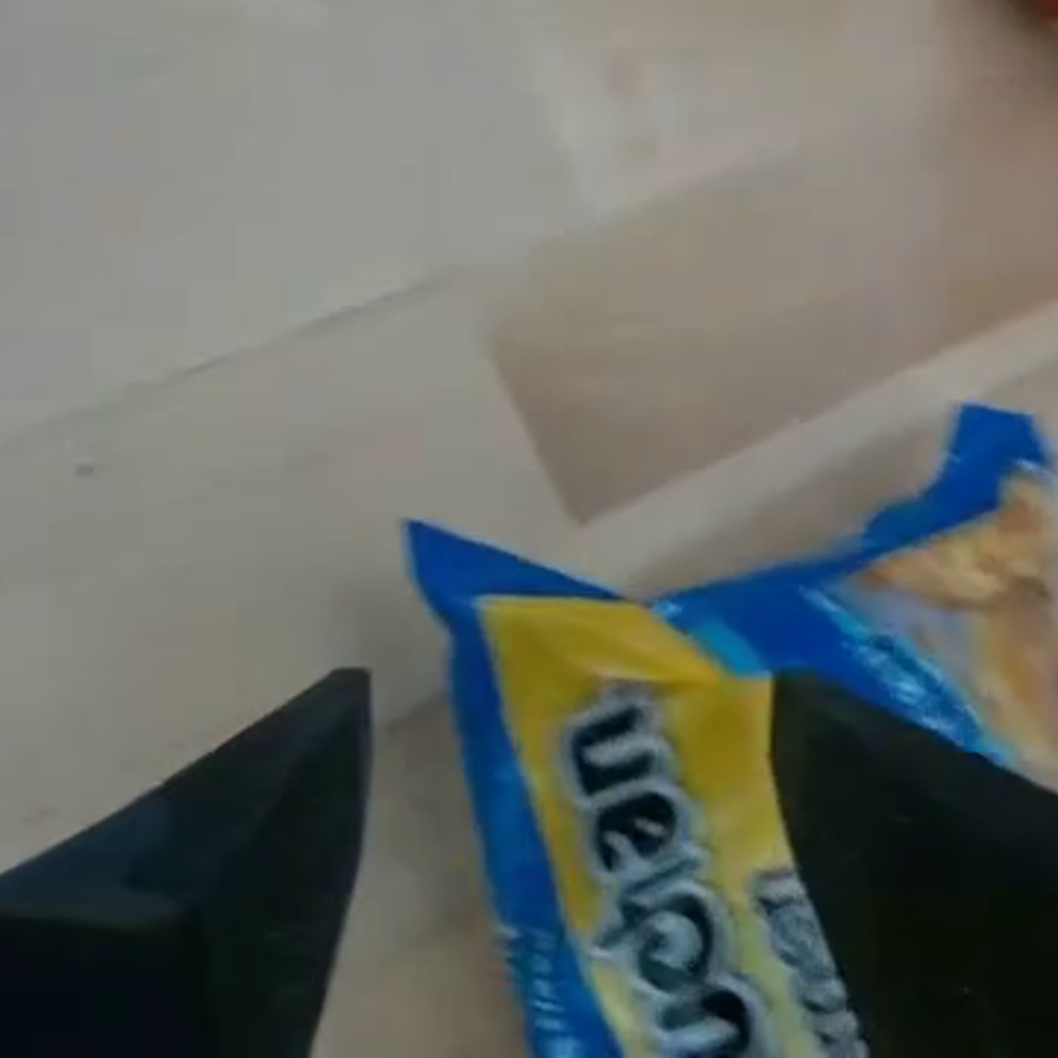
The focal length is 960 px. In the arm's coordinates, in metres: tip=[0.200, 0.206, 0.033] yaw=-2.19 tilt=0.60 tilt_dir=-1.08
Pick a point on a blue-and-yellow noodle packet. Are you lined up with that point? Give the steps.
Blue-and-yellow noodle packet: pixel (609, 689)
Going straight down, the gripper lands at: (531, 705)
Error right in the image ~ 0.009 m
Error up in the image ~ 0.003 m
Image right, in the arm's axes = (cos(yaw), sin(yaw)) = (cos(-2.19), sin(-2.19)) = (-0.580, -0.814)
Image up, in the arm's axes = (-sin(yaw), cos(yaw)) = (0.814, -0.580)
Move = error right * image right + error up * image up = 0.009 * (-0.580, -0.814) + 0.003 * (0.814, -0.580) = (-0.003, -0.009) m
New position = tip + move = (0.200, 0.206) + (-0.003, -0.009) = (0.197, 0.197) m
Length of the move = sqrt((-0.003)**2 + (-0.009)**2) = 0.009 m
Lined up (within 0.02 m)? 0.009 < 0.02, so yes
